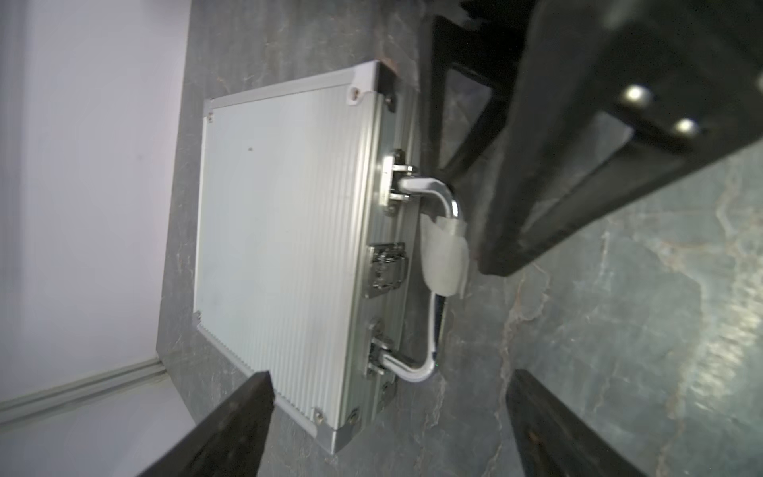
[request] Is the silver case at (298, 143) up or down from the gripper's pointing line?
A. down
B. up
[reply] B
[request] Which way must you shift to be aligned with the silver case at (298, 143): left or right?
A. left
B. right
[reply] A
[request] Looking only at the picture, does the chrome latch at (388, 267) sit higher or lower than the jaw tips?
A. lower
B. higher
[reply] B
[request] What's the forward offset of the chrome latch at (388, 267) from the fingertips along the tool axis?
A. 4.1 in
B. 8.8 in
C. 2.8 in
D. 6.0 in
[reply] C
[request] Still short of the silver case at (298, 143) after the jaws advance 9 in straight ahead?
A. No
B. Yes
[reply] A
